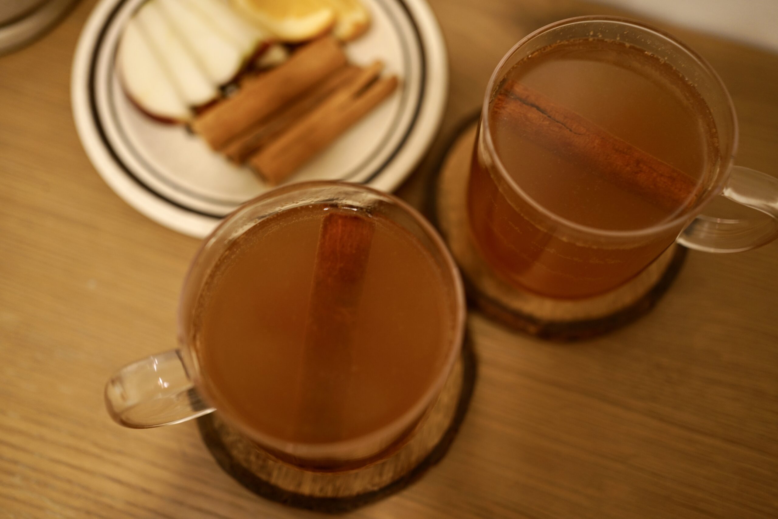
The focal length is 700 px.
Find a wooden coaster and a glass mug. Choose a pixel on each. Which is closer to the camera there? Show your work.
Wooden coaster: at (349, 481), depth ≈ 24.9 cm
Glass mug: at (198, 390), depth ≈ 20.8 cm
Comparison: 20.8 < 24.9
Closer to the camera: glass mug
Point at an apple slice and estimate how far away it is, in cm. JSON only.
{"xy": [148, 77], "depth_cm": 30.7}
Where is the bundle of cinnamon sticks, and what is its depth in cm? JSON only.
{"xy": [293, 109], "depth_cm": 31.1}
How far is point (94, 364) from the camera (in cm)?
27.7
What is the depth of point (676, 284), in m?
0.283
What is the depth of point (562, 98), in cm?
24.0
